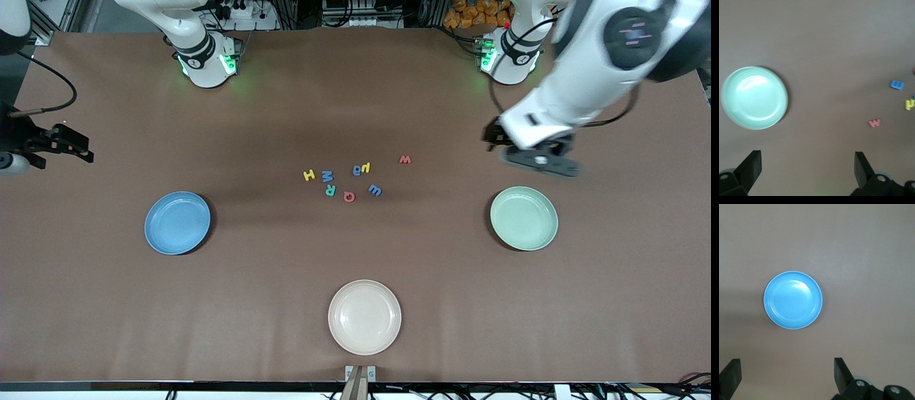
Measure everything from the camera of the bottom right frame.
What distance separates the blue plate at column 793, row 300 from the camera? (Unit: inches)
From where the picture was taken, the blue plate at column 793, row 300 is about 21.6 in away.
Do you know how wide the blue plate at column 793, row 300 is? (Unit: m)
The estimated width of the blue plate at column 793, row 300 is 0.199 m.
